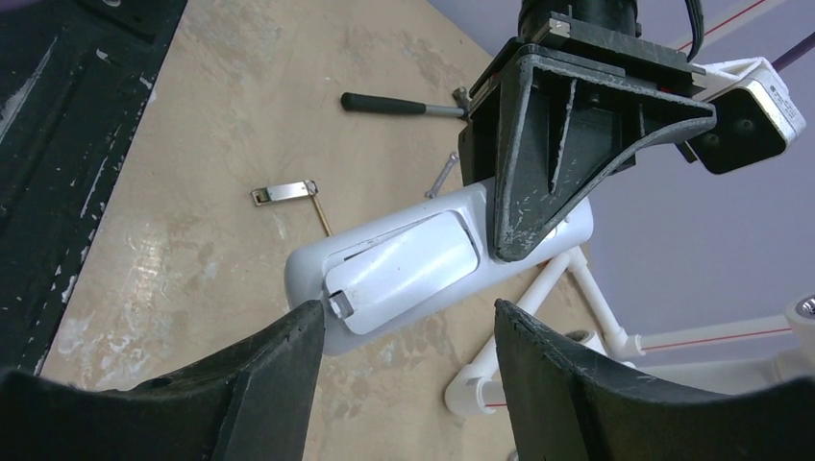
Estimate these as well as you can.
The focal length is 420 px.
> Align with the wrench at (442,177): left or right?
right
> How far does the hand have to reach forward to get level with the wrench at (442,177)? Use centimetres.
33.9 cm
